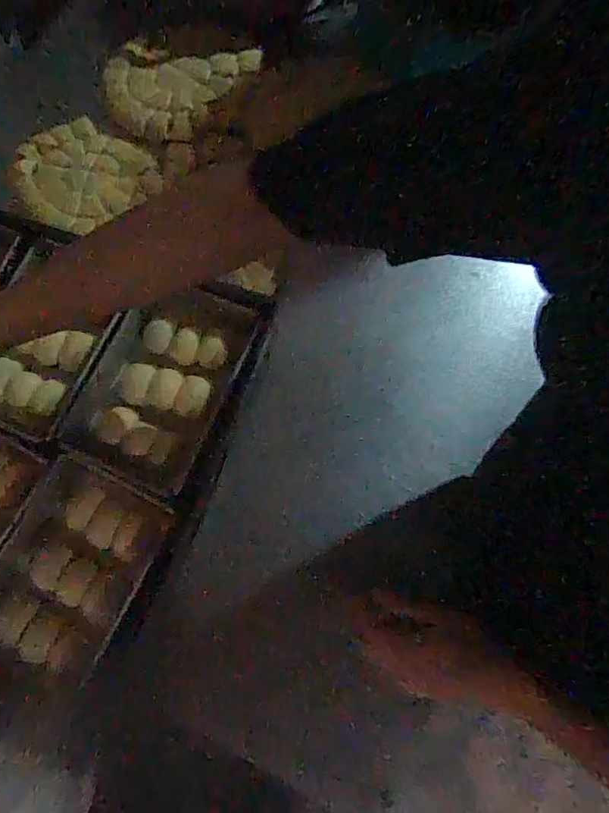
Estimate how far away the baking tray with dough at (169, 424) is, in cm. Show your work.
Edge pixels: (211, 292), (114, 472)
Actual size ≈ 21.1 cm
Size in the image = √((211 − 114)² + (472 − 292)²) = 204 px
Focal length ≈ 500 px
Distance = focal length × actual size / size in the image = 500 × 21.1 / 204 = 51.7 cm
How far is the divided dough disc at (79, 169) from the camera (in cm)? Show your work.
Edge pixels: (28, 216), (146, 149)
Actual size ≈ 19.0 cm
Size in the image = √((146 − 28)² + (216 − 149)²) = 136 px
Distance = focal length × actual size / size in the image = 500 × 19.0 / 136 = 69.9 cm
